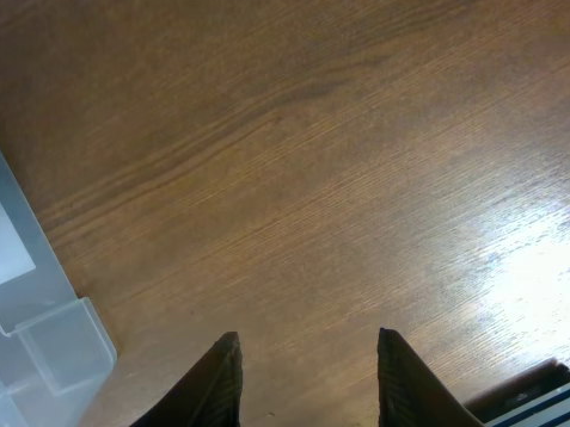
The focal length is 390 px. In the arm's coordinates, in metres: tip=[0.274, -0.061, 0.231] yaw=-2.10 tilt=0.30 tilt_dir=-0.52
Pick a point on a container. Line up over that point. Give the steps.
Container: at (18, 350)
Spot straight below the gripper: (302, 216)
Error right in the picture: about -0.260 m
Error up in the picture: about -0.126 m
Picture right, in the arm's axes = (cos(yaw), sin(yaw)) = (cos(-2.10), sin(-2.10)) = (-0.505, -0.863)
Picture up, in the arm's axes = (-sin(yaw), cos(yaw)) = (0.863, -0.505)
Move = error right * picture right + error up * picture up = -0.260 * (-0.505, -0.863) + (-0.126) * (0.863, -0.505) = (0.023, 0.288) m
Goal = tip + move = (0.274, -0.061) + (0.023, 0.288) = (0.297, 0.227) m
Distance to move = sqrt(0.023^2 + 0.288^2) = 0.289 m
Lined up already (within 0.02 m)? 0.289 >= 0.02, so no
